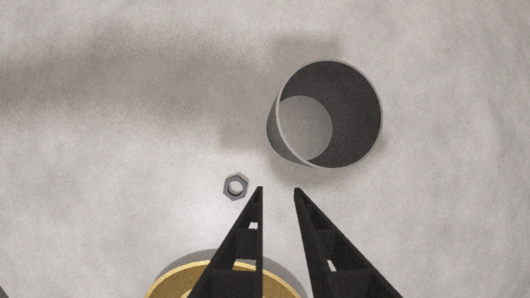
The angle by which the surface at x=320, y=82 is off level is 89°.
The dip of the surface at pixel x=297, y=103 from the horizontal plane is 0°.
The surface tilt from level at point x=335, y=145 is 88°.
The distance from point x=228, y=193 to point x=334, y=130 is 11 centimeters.
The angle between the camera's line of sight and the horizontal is 86°.
